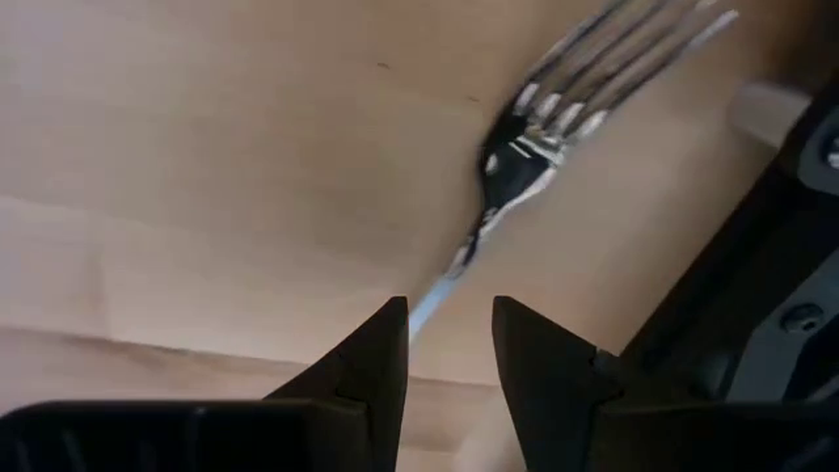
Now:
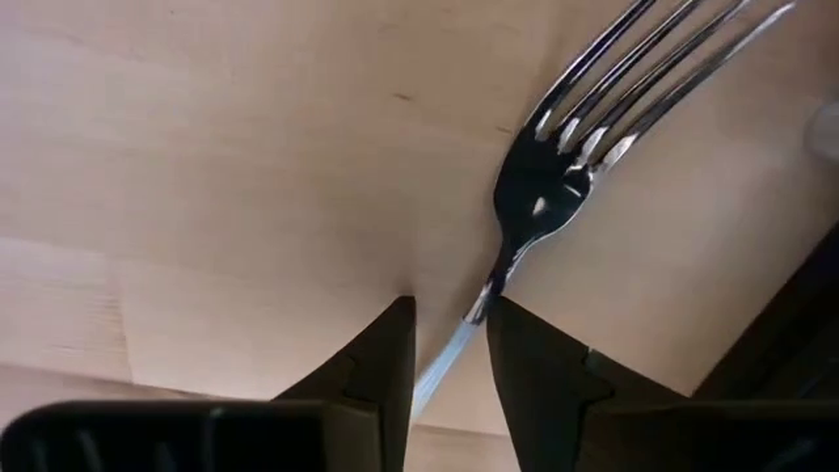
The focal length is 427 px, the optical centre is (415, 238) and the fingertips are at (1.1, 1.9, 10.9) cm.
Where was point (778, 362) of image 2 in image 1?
[698, 307]
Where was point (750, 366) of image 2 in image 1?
[677, 312]
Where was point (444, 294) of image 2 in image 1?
[425, 251]
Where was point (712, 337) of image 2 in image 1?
[649, 288]
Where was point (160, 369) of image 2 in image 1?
[137, 325]
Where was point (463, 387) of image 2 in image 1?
[439, 336]
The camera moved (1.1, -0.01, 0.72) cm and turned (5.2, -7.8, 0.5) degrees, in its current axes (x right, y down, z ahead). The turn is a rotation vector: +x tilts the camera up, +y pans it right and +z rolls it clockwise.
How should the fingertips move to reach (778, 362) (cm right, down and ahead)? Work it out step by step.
Match in image 1: (698, 307)
Lens distortion: small, but the shift is too small to rely on once the turn is undone
Depth ≈ 10.1 cm
Right of the camera = (x - centre x) · depth / focal length = (778 - 415) · 10.1 / 427 = 8.6 cm
Down from the camera = (y - centre y) · depth / focal length = (362 - 238) · 10.1 / 427 = 2.9 cm
From the fingertips = (right, down, depth) - fingertips = (8.6, 2.9, 10.1) - (1.1, 1.9, 10.9) = (7.5, 1.0, -0.8) cm
Would the fingertips close on that exact spot? no
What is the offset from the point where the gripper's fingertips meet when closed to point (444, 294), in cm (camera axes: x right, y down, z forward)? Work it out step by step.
Match in image 1: (425, 251)
Lens distortion: small
With the camera's turn undone = (425, 251) rotated by (-5.2, 7.8, -0.5) degrees = (484, 290)
Parallax in x = 484 - 444 = 40 px
Pixels from centre = 484 - 415 = 69 px
Depth = (focal length · move right - pixels from centre · move ahead) / parallax = (427 · 1.1 - 69 · 0.72) / 40 = (469.7 - 49.68) / 40 = 420.02 / 40 = 10.5 cm
Right of the camera = (x - centre x) · depth / focal length = (444 - 415) · 10.5 / 427 = 0.7 cm
Down from the camera = (y - centre y) · depth / focal length = (294 - 238) · 10.5 / 427 = 1.4 cm
From the fingertips = (right, down, depth) - fingertips = (0.7, 1.4, 10.5) - (1.1, 1.9, 10.9) = (-0.4, -0.5, -0.4) cm
Would the fingertips close on that exact spot? yes
